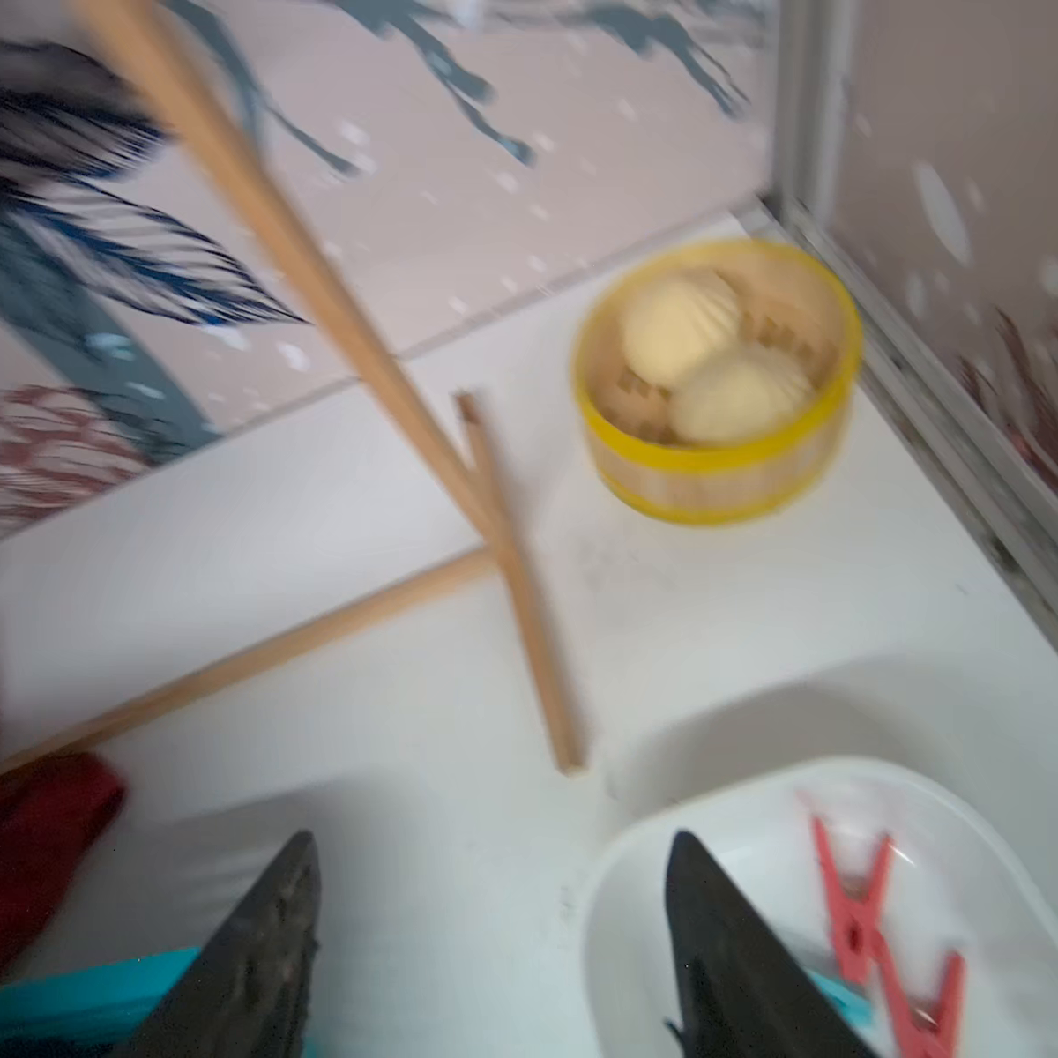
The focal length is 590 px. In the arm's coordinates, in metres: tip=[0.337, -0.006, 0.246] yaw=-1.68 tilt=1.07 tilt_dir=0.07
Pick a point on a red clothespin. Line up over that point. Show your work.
Red clothespin: pixel (856, 912)
Going straight down, the gripper lands at: (631, 914)
Offset right in the picture ≈ 0.090 m
Offset up in the picture ≈ 0.001 m
Picture right, in the arm's axes = (cos(yaw), sin(yaw)) = (cos(-1.68), sin(-1.68)) = (-0.109, -0.994)
Picture up, in the arm's axes = (-sin(yaw), cos(yaw)) = (0.994, -0.109)
Move = offset right × picture right + offset up × picture up = 0.090 × (-0.109, -0.994) + 0.001 × (0.994, -0.109) = (-0.009, -0.090) m
Target = tip + move = (0.337, -0.006) + (-0.009, -0.090) = (0.328, -0.096) m
Length of the move = √((-0.009)² + (-0.090)²) = 0.090 m
Lined up already (within 0.02 m)? 0.090 ≥ 0.02, so no
